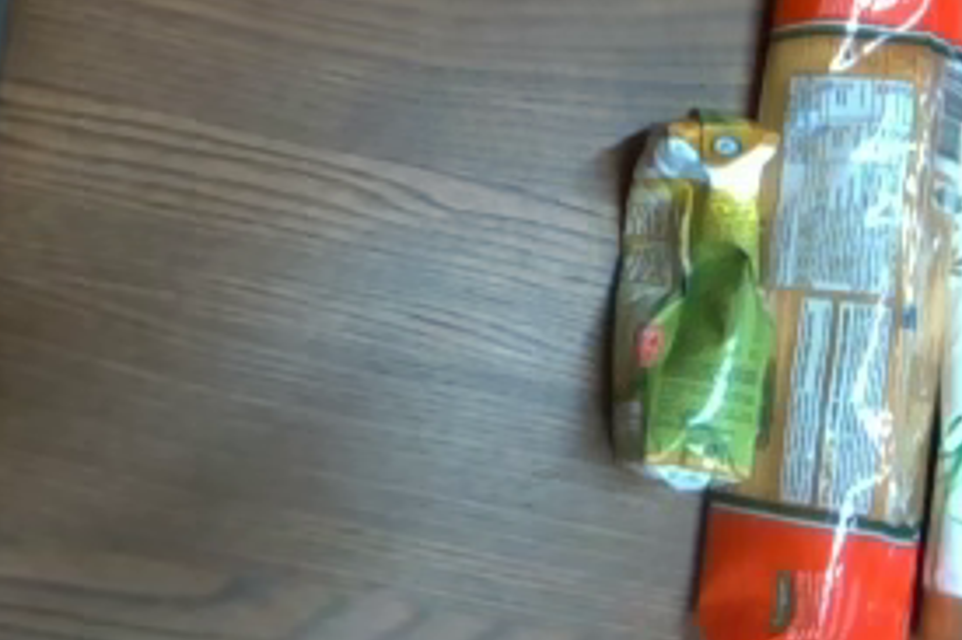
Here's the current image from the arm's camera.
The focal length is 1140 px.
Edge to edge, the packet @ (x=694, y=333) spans 0.05 metres.
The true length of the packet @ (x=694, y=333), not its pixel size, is 0.13 metres.
